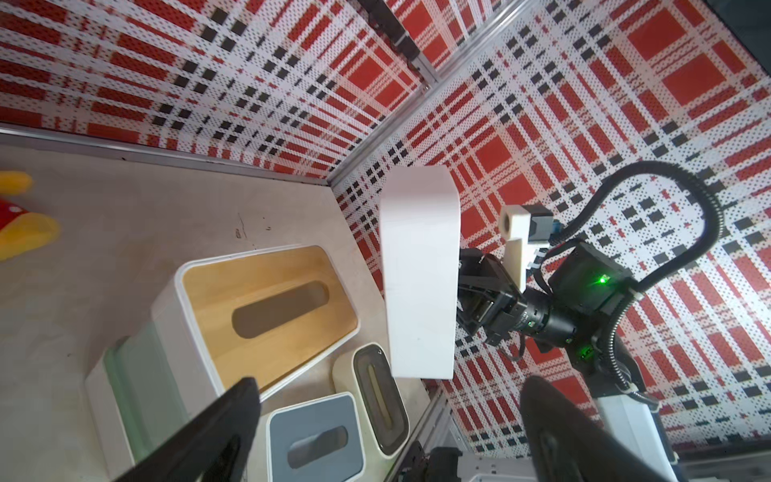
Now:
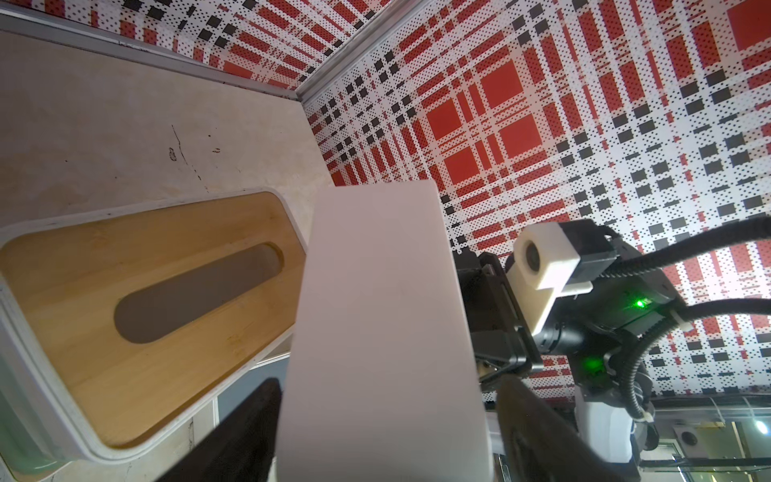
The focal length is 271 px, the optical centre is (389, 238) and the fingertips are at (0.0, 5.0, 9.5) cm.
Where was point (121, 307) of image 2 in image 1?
[234, 314]
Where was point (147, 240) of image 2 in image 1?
[248, 275]
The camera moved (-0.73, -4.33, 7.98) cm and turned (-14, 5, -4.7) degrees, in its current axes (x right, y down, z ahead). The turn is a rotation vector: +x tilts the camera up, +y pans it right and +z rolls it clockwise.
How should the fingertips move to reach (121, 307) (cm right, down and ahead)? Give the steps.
Match in image 1: (234, 314)
Lens distortion: small
Without the rotation = (234, 314) rotated by (14, -5, 4.7) degrees = (203, 234)
Shift in x = 203 − 121 = 82 px
Pixels from centre = 203 − 389 = -186 px
Depth = (focal length × move right − pixels from centre × move ahead) / shift = (271 × (-0.73) − (-186) × 7.98) / 82 = (-197.83 − (-1484.28)) / 82 = 1286.45 / 82 = 15.7 cm
Right of the camera ≈ -15.6 cm
Down from the camera ≈ 3.7 cm
From the fingertips = (right, down, depth) − fingertips = (-15.6, 3.7, 15.7) − (0.0, 5.0, 9.5) = (-15.6, -1.3, 6.2) cm
Between the fingers? no
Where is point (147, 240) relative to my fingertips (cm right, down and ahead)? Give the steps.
Match in image 1: (248, 275)
Lens distortion: small
Without the rotation = (248, 275) rotated by (14, -5, 4.7) degrees = (216, 195)
Shift in x = 216 − 147 = 69 px
Pixels from centre = 216 − 389 = -173 px
Depth = (focal length × move right − pixels from centre × move ahead) / shift = (271 × (-0.73) − (-173) × 7.98) / 69 = (-197.83 − (-1380.54)) / 69 = 1182.71 / 69 = 17.1 cm
Right of the camera = (x − centre x) × depth / focal length = (147 − 389) × 17.1 / 271 = -15.3 cm
Down from the camera = (y − centre y) × depth / focal length = (240 − 238) × 17.1 / 271 = 0.1 cm
From the fingertips = (right, down, depth) − fingertips = (-15.3, 0.1, 17.1) − (0.0, 5.0, 9.5) = (-15.3, -4.9, 7.6) cm
Between the fingers? no
